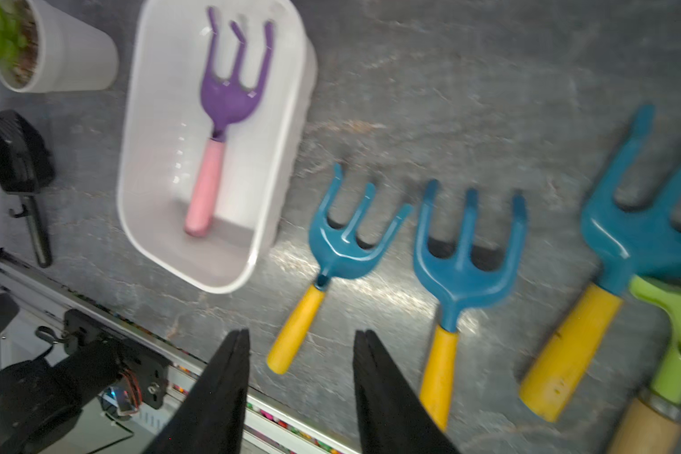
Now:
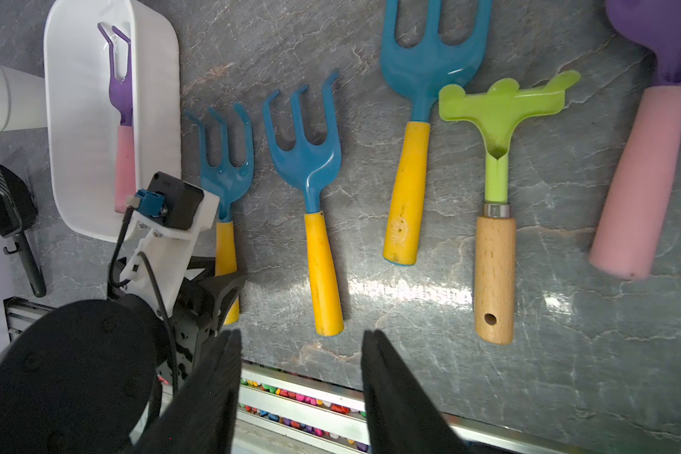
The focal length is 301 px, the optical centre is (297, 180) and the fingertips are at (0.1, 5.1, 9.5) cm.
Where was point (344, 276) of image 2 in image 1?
[453, 387]
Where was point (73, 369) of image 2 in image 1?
out of view
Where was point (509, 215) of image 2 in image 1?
[680, 419]
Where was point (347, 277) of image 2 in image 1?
[458, 390]
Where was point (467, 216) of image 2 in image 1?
[618, 387]
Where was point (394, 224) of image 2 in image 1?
[549, 381]
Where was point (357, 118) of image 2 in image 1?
[526, 249]
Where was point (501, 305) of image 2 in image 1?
out of view
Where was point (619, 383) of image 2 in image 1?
out of view
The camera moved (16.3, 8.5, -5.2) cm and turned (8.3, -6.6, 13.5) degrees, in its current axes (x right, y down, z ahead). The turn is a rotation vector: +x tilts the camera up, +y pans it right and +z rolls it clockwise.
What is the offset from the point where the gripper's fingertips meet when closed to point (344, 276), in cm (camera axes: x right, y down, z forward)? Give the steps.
Match in image 1: (453, 387)
Lens distortion: small
Corrected for the turn = (453, 387) rotated by (-8.3, 6.6, -13.5) degrees = (583, 423)
Parallax in x = 583 - 344 = 239 px
Pixels from centre = 583 - 297 = 286 px
Depth = (focal length * move right - pixels from centre * move ahead) / parallax = (301 * 16.3 - 286 * (-5.2)) / 239 = (4906.3 - (-1487.2)) / 239 = 6393.5 / 239 = 26.8 cm
Right of the camera ~ 4.2 cm
Down from the camera ~ 8.0 cm
Offset = (right, down, depth) - fingertips = (4.2, 8.0, 26.8) - (0.1, 5.1, 9.5) = (4.1, 2.9, 17.3) cm
Would the fingertips close on that exact spot? no
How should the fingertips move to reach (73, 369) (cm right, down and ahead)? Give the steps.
Match in image 1: out of view, so can't triangulate
Depth by eye ~ 13.0 cm
Right of the camera ~ -9.7 cm
Down from the camera ~ 7.6 cm
Offset = (right, down, depth) - fingertips = (-9.7, 7.6, 13.0) - (0.1, 5.1, 9.5) = (-9.8, 2.5, 3.5) cm
Would the fingertips close on that exact spot? no
